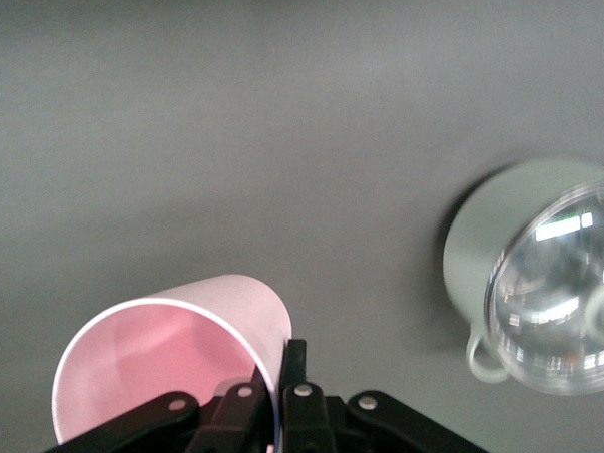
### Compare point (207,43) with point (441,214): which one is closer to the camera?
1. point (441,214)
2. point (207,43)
2. point (207,43)

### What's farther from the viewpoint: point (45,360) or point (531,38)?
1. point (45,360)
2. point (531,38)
1. point (45,360)

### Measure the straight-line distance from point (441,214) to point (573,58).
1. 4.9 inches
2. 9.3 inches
2. 9.3 inches

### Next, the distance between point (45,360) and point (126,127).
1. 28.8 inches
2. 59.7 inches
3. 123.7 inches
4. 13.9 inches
4. 13.9 inches

